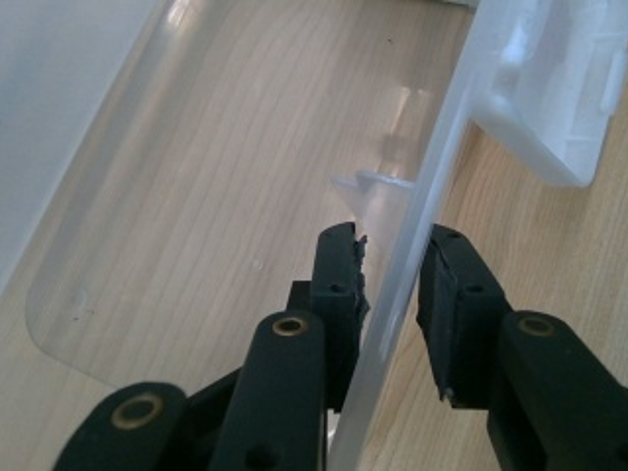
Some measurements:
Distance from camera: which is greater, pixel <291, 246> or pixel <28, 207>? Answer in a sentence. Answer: In terms of distance to the camera, between pixel <291, 246> and pixel <28, 207> the larger belongs to pixel <28, 207>.
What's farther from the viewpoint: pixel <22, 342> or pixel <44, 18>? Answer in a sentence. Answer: Of the pair pixel <22, 342> and pixel <44, 18>, the one farther out is pixel <44, 18>.
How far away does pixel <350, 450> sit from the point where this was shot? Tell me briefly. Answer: The depth of pixel <350, 450> is 7.7 cm.
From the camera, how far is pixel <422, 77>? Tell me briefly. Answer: From the lens, pixel <422, 77> is about 18.8 cm away.
